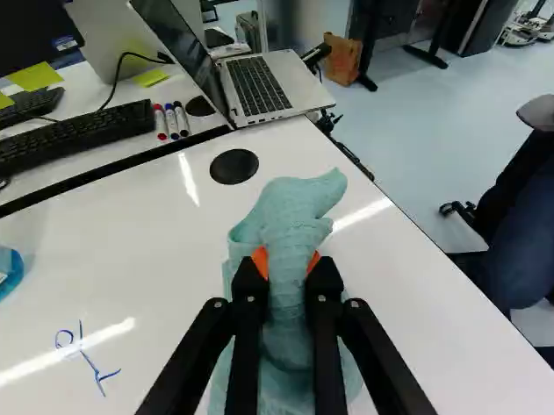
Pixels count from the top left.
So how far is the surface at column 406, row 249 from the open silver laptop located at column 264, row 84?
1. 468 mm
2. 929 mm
1
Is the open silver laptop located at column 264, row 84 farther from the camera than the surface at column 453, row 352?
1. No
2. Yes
2
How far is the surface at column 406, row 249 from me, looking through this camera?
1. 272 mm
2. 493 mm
1
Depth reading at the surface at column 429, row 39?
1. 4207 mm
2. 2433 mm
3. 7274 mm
2
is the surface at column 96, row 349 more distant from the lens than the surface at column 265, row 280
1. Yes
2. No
1
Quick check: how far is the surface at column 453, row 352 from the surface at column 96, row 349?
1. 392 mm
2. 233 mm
1
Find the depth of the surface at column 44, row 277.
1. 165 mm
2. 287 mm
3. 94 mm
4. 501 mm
2
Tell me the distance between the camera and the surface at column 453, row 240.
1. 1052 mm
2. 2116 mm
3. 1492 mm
1
